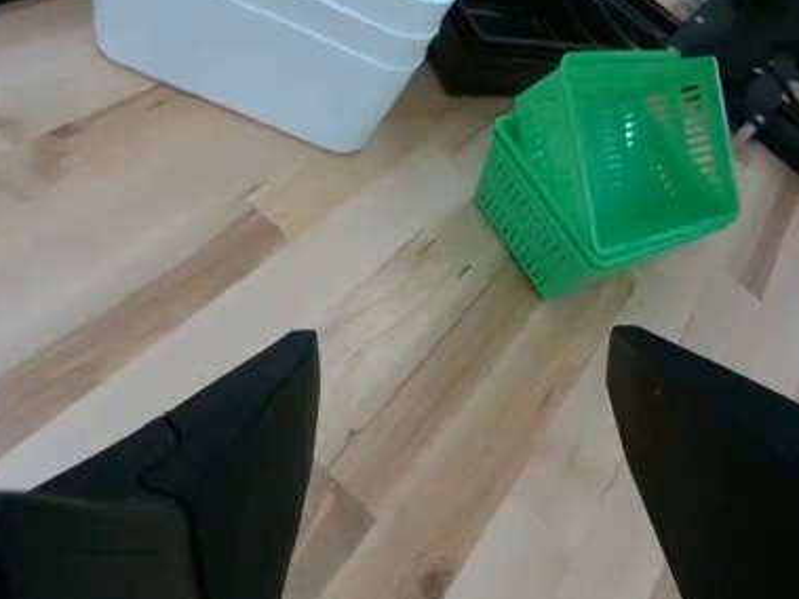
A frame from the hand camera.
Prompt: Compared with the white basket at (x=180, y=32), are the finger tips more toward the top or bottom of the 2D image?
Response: bottom

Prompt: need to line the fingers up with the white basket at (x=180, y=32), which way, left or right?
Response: left

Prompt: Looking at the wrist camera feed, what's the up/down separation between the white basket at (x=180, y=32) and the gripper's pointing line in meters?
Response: up: 0.035

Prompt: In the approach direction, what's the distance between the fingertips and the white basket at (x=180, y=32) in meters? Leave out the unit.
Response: 0.302

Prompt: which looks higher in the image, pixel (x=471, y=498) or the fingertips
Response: the fingertips

